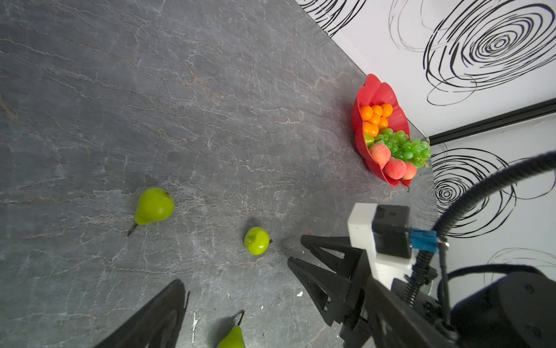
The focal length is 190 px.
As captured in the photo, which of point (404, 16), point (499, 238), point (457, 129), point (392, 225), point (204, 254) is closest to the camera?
point (392, 225)

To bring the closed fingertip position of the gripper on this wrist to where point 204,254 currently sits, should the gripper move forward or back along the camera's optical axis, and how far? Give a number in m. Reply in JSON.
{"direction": "forward", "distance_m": 0.123}

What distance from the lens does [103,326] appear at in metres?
0.162

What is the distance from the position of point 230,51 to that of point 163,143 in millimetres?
168

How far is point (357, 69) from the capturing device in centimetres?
52.3

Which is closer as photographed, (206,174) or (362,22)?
(206,174)

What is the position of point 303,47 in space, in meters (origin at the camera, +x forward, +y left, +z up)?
(0.397, -0.056, 0.245)

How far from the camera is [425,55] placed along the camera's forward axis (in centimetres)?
52.6

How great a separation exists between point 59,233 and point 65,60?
14.5 cm

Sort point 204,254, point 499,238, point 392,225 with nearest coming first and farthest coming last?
1. point 392,225
2. point 204,254
3. point 499,238

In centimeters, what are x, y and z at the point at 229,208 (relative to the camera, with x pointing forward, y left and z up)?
(24.4, 5.8, -3.7)

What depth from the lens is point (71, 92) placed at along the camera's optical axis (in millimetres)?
177

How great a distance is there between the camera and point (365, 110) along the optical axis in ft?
1.488

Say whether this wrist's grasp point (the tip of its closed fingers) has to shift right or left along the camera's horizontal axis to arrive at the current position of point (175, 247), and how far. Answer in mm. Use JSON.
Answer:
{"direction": "left", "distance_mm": 104}

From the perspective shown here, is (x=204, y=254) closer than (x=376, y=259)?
No

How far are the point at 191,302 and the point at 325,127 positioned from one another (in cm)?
34.2

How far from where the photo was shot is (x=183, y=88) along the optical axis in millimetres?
237

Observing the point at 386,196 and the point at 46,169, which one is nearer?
the point at 46,169

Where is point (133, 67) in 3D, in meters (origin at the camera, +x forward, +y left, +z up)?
(0.209, 0.154, 0.110)

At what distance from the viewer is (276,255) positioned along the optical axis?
0.271 m

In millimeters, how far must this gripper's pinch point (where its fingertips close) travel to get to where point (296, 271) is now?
160

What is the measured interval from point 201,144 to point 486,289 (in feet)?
0.941

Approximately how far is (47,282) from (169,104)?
0.179 meters

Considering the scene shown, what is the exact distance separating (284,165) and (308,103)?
0.463 ft

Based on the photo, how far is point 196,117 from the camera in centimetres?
24.0

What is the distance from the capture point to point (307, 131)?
35.7 centimetres

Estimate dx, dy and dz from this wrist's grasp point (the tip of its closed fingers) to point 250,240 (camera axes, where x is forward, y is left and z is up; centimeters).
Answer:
(13.9, 3.0, -2.0)
